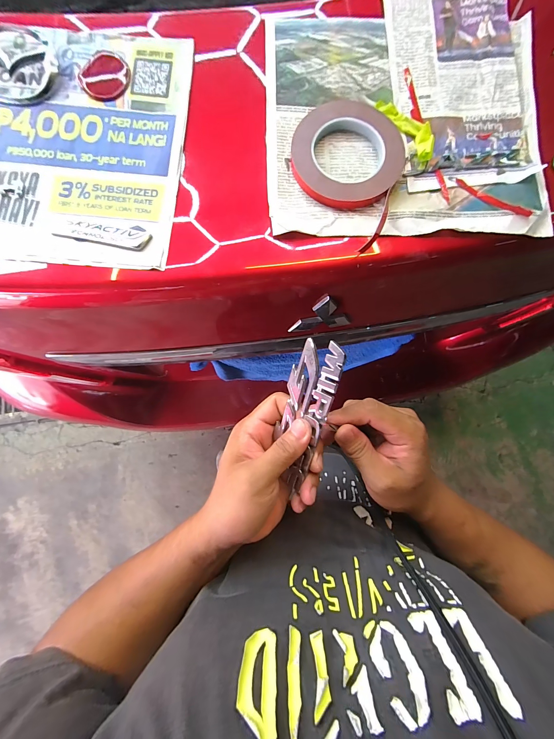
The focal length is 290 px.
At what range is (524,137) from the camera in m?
0.347

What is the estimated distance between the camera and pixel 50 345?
948 mm

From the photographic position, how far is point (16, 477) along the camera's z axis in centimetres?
140.5

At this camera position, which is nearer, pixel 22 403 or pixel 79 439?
pixel 22 403

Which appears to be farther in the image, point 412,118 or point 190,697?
point 412,118

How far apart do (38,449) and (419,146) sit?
1.868m

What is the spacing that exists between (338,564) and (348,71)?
0.541 meters

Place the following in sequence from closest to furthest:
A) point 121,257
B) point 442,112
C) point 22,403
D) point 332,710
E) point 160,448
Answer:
point 332,710, point 121,257, point 442,112, point 22,403, point 160,448

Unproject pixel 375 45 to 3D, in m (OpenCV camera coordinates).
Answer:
(0.119, -0.391, 0.347)

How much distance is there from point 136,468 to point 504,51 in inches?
64.00

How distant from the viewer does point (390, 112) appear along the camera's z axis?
13.14 inches

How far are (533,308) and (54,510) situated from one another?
1948mm

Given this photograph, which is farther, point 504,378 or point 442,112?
point 504,378

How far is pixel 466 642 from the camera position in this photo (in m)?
0.188

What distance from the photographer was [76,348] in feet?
3.463

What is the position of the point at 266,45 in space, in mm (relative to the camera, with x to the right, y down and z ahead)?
(-13, -383, 341)

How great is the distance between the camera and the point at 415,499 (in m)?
0.260

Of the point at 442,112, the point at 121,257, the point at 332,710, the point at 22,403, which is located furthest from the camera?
the point at 22,403

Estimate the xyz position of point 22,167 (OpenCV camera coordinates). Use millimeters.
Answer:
(-292, -231, 330)

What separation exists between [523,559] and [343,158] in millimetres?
473

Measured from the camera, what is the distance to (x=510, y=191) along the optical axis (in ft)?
1.070

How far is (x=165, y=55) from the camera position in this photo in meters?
0.342

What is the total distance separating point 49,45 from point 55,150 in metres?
0.124
